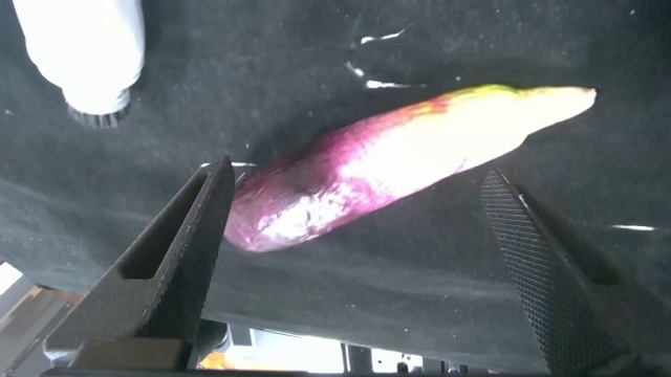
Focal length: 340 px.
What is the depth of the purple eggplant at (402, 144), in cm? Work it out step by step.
Actual size ~ 3.1 cm
Opposite edges: (388, 112), (421, 188)
Apparent size = sqrt((421 - 388)**2 + (188 - 112)**2) = 83 px
Depth = focal length * actual size / apparent size = 340 * 3.1 / 83 = 12.7 cm
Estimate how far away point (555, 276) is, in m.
0.084
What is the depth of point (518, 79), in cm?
12.0
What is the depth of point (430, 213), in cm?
17.8
